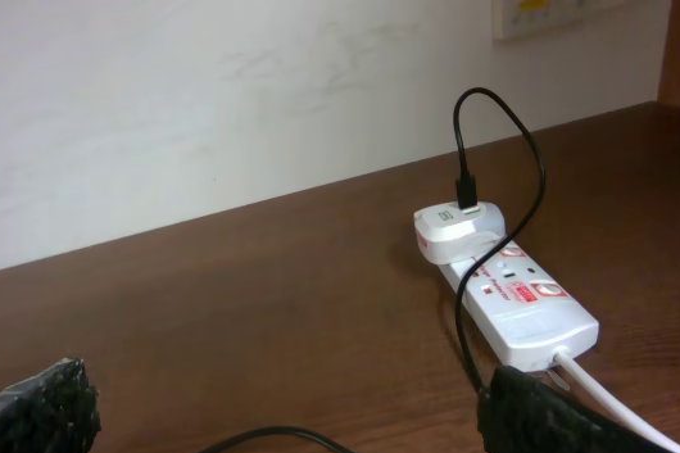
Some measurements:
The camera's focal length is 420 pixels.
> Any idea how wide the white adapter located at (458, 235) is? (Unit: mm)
About 70 millimeters
